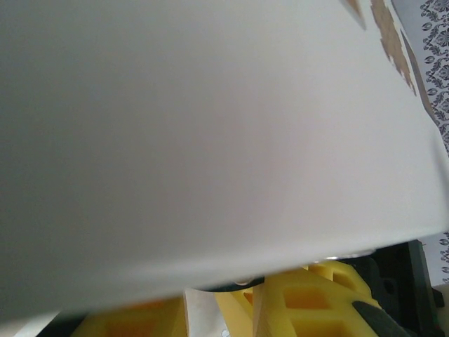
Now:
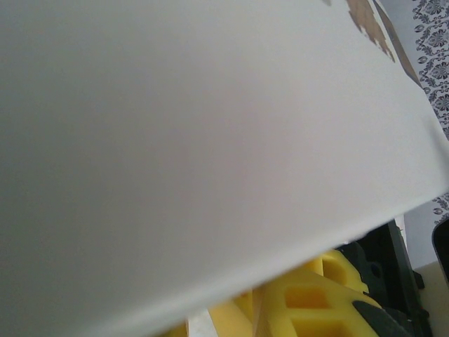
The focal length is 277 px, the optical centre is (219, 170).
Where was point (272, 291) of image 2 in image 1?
on the gripper
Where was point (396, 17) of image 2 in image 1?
out of view
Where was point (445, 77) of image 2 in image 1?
out of view
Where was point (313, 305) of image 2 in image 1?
on the gripper
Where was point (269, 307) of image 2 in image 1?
on the gripper
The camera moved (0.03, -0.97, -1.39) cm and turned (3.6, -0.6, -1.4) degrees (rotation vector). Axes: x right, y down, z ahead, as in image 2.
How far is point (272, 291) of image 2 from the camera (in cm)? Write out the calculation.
In image 1: it moves with the camera, so can't triangulate
Depth by eye ≈ 6.8 cm
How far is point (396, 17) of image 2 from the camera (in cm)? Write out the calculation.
In image 1: out of view, so can't triangulate
Depth by eye ≈ 54.6 cm
